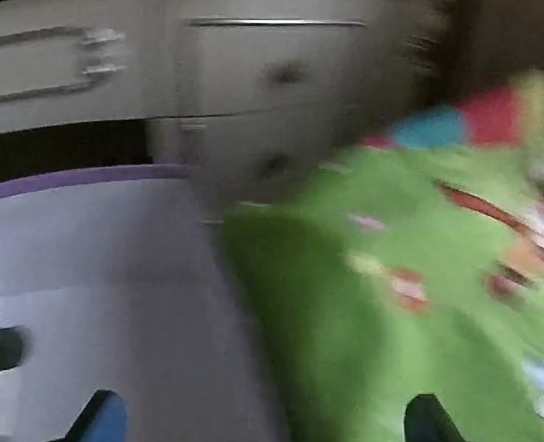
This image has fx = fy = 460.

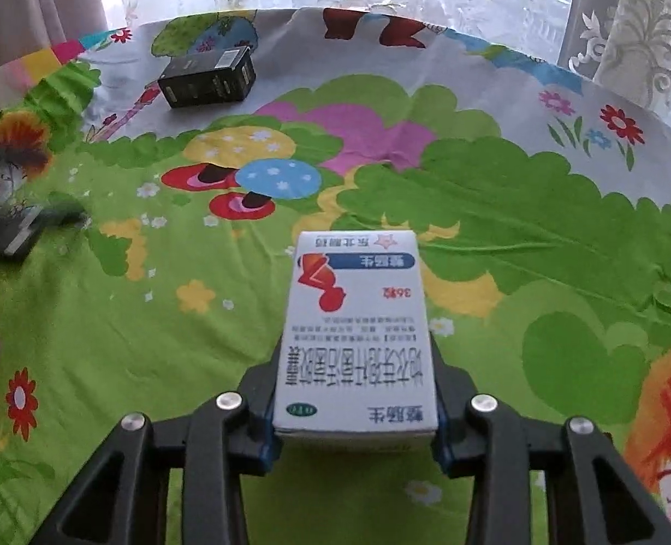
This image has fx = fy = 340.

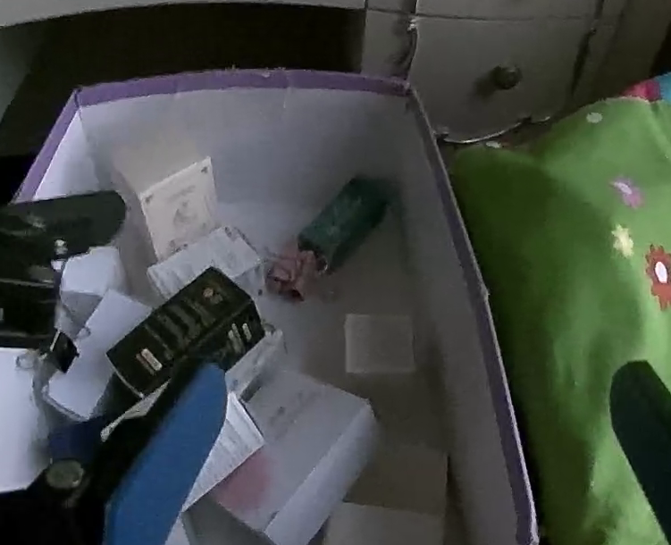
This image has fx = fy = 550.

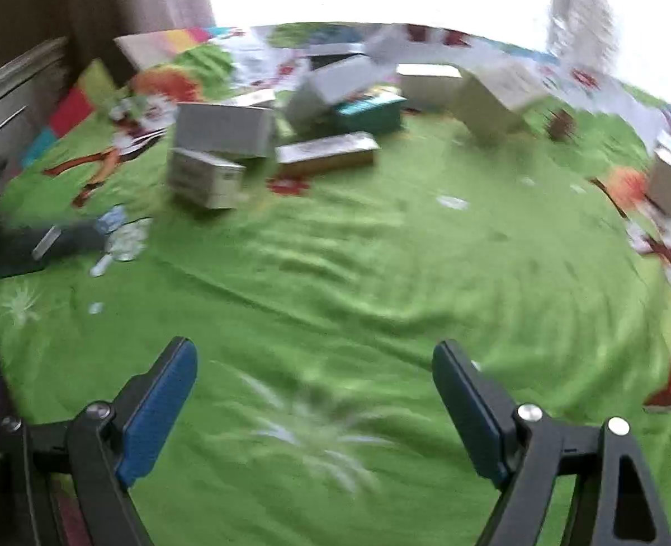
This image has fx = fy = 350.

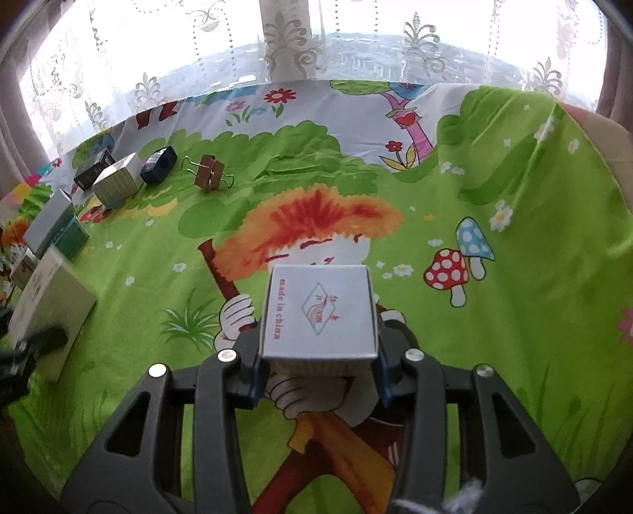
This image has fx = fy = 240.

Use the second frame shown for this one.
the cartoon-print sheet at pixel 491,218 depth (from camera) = 16.4 centimeters
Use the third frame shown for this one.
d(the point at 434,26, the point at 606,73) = 22.0 centimeters
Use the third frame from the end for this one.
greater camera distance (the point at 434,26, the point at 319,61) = the point at 319,61
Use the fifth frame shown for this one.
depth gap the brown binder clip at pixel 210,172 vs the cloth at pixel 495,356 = 11.1 centimeters
